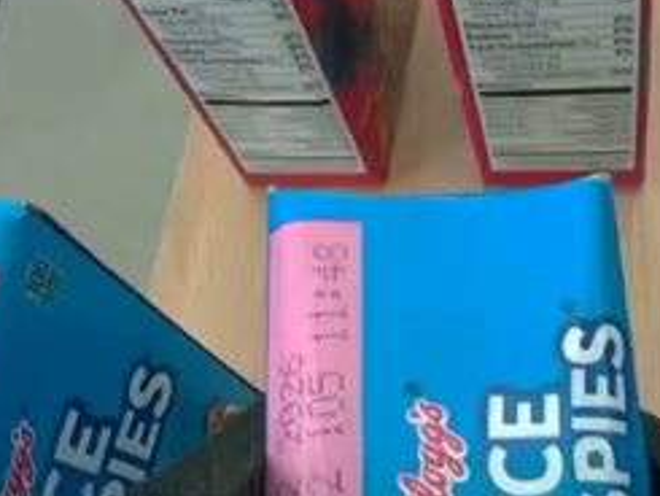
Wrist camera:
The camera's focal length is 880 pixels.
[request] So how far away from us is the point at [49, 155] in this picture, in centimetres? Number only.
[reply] 165.3
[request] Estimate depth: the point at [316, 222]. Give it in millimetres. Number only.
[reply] 96
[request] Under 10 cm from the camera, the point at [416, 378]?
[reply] yes
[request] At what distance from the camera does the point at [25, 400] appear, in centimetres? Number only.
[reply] 11.3
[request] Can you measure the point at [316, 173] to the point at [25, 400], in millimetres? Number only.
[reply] 142
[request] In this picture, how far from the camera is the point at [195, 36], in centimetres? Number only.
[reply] 19.7
